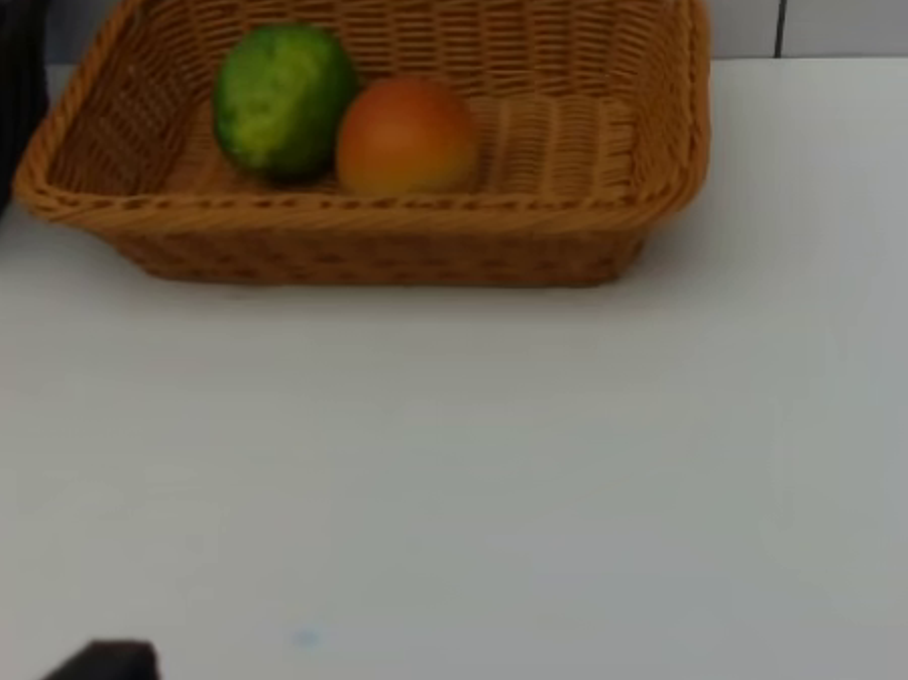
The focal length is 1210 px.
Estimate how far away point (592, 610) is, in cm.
41.7
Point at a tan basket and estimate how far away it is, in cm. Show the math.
Pixel: (642, 152)
Opposite edges: (41, 127), (709, 127)
Size in pixels = 709 − 41 = 668 px
Physical size ≈ 28.5 cm
Distance from the camera = focal length × physical size / size in pixels = 1210 × 28.5 / 668 = 51.6 cm
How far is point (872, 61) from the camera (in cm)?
62.2
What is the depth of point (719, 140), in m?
0.589
